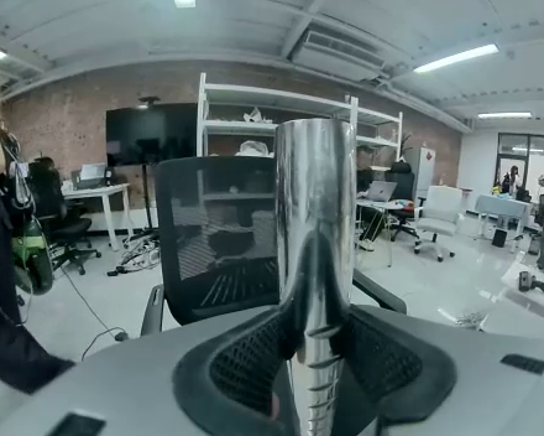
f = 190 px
Is the point at (396, 144) out past 3.6 ft from the camera? Write 1 for yes and 0 for no.
=> 1
how far away is the point at (429, 183) from the point at (396, 144)
Measure in feet.
=> Roughly 4.8 ft.
How far away from the viewer does the point at (446, 123) sit, in feet?
=> Roughly 11.4 ft.
How long would a straight line from the point at (173, 118) to the point at (272, 66) be, in feet?
=> Roughly 5.7 ft.
What is the distance between the camera and the point at (429, 183), in feet?
=> Roughly 10.1 ft.
How far off is the point at (272, 66) from whoever took this picture, in feet?
=> Roughly 8.4 ft.
Between the point at (173, 118) and the point at (469, 145), which is further from where the shot was taken?
=> The point at (469, 145).
Quick one: depth of the point at (439, 200), in feet?
=> Roughly 6.2 ft.
